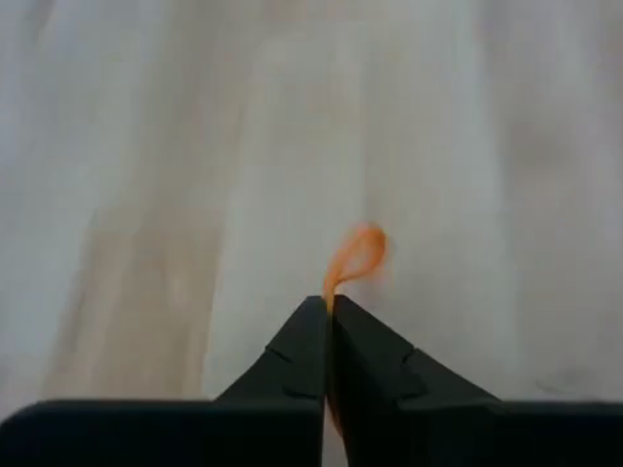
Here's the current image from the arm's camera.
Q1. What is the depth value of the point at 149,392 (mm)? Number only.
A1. 109

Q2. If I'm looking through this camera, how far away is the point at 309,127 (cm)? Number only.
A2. 15

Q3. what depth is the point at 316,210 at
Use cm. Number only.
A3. 13

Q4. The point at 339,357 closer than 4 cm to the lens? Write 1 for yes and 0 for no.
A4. 0

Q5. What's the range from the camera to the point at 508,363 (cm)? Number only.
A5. 12

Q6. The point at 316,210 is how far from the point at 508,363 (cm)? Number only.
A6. 7

